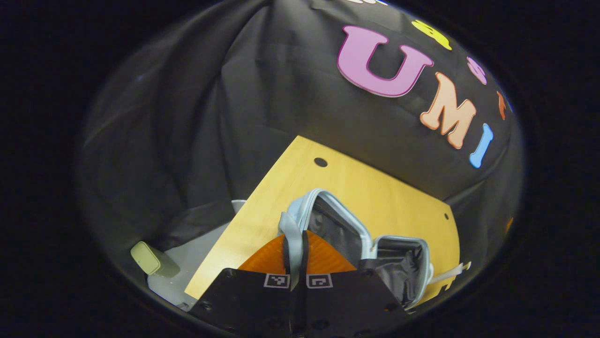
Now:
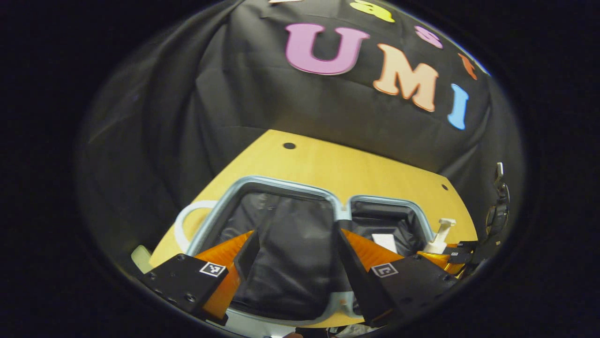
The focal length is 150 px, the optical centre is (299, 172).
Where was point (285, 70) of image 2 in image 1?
[331, 77]
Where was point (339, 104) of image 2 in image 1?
[379, 127]
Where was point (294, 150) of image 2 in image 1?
[325, 169]
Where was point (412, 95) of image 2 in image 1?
[448, 131]
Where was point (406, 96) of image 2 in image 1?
[443, 131]
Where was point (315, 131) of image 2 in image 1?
[346, 148]
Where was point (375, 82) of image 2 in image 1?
[422, 114]
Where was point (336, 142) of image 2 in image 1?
[363, 162]
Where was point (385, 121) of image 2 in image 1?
[415, 151]
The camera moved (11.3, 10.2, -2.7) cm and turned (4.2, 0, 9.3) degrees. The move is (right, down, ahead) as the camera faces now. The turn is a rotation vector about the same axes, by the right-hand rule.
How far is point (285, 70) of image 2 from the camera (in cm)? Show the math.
In image 1: (331, 77)
Lens distortion: too large to triangulate
Estimated depth: about 46.3 cm
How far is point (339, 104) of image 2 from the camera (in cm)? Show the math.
In image 1: (379, 127)
Lens distortion: too large to triangulate
Estimated depth: about 53.7 cm
